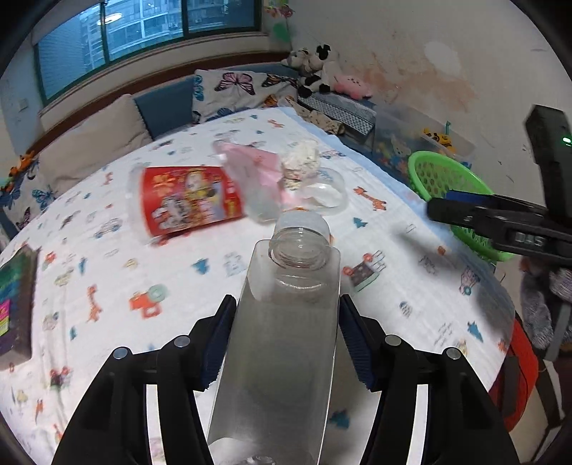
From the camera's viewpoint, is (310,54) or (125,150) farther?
(310,54)

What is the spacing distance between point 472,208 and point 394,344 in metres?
0.117

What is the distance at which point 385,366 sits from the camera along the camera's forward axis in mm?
64

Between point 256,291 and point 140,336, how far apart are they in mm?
144

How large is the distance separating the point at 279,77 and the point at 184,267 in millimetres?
1249

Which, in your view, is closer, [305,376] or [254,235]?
[305,376]

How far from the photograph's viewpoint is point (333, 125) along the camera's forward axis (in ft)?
3.227

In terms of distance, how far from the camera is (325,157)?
33.6cm

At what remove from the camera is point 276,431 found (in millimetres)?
63

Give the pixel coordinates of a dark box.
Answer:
[14,300]

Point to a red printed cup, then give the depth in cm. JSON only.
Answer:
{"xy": [186, 200], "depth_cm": 19.2}

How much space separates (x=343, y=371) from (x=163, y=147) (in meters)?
0.488

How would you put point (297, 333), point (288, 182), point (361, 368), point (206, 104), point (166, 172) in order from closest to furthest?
point (361, 368)
point (297, 333)
point (166, 172)
point (288, 182)
point (206, 104)

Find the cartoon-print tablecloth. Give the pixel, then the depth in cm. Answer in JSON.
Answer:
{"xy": [107, 272], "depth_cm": 19.9}

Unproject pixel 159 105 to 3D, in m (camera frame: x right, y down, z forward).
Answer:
(-0.644, -0.707, 0.825)

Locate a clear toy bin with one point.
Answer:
(393, 134)

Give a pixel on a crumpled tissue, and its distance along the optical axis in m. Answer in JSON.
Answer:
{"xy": [300, 157], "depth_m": 0.262}

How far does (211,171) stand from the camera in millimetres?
205

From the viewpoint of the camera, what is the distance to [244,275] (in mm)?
204

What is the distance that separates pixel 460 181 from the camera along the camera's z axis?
0.371 meters

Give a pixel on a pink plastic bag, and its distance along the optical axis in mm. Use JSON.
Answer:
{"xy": [257, 175], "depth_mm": 228}

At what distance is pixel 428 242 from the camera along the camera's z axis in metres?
0.231

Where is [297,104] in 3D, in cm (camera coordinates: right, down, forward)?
(6.7, -75.1, 102.4)
